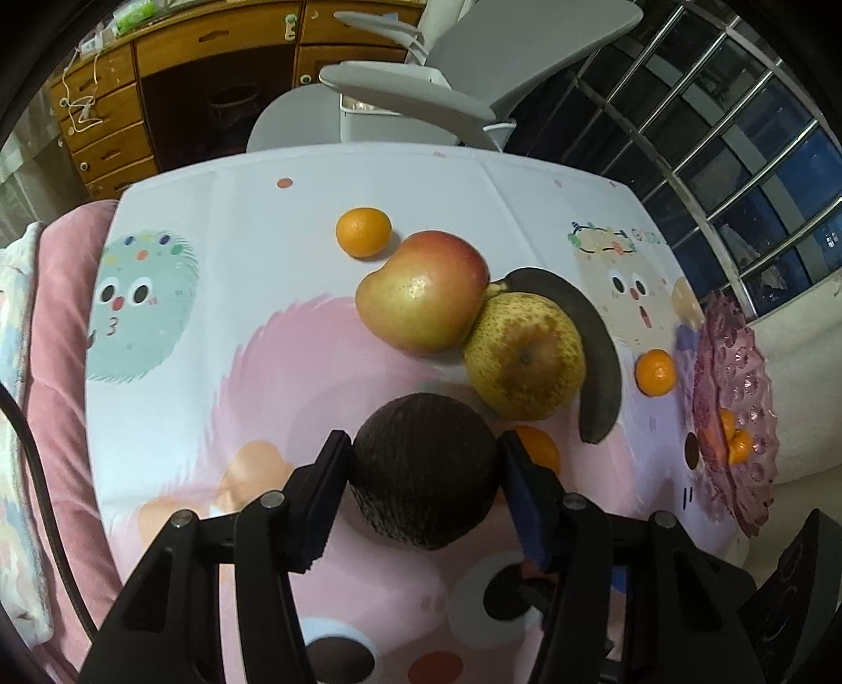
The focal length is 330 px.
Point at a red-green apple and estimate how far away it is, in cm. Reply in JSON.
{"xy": [423, 292], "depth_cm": 14.0}
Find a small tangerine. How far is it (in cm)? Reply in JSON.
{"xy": [363, 231], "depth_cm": 18.1}
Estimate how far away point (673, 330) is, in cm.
29.0
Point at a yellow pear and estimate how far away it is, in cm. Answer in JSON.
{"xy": [526, 358], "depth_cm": 15.2}
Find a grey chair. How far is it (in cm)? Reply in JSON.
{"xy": [421, 100], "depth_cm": 29.3}
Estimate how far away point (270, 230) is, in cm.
19.2
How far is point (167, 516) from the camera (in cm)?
11.8
